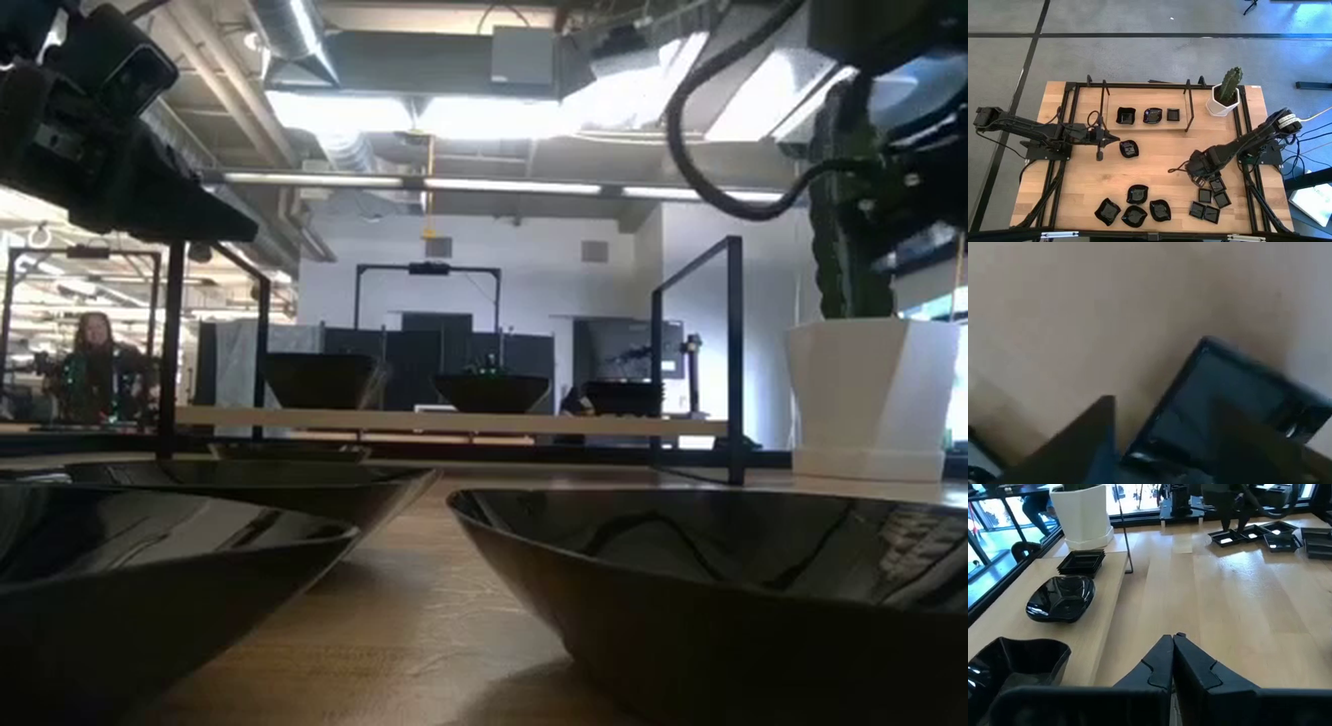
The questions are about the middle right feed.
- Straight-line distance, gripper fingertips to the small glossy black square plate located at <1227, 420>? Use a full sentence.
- The small glossy black square plate located at <1227, 420> is located 24 millimetres from the end effector's fingertips.
